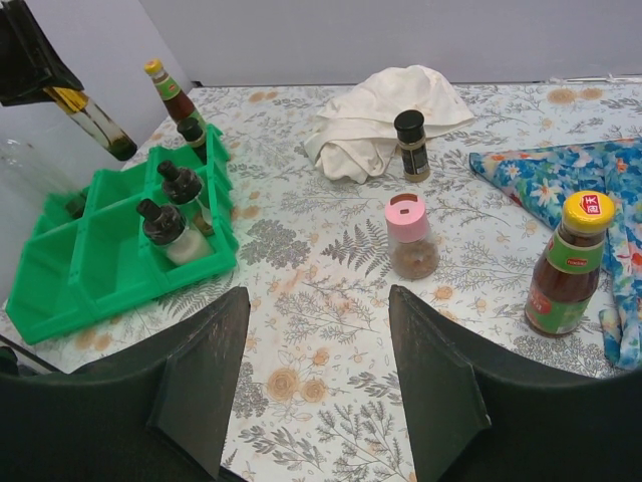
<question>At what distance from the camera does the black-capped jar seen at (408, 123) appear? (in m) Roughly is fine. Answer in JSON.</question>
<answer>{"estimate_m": 0.53}</answer>
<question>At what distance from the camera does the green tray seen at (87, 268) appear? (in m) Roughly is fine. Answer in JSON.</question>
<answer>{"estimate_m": 0.62}</answer>
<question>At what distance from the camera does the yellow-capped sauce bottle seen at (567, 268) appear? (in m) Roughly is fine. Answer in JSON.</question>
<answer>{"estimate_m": 0.33}</answer>
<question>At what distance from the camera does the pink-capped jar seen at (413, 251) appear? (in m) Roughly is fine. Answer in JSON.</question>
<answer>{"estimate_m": 0.47}</answer>
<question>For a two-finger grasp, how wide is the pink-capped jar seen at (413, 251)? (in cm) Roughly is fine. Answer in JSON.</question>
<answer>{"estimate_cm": 5}</answer>
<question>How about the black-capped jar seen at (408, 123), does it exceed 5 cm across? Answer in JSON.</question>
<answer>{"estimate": false}</answer>
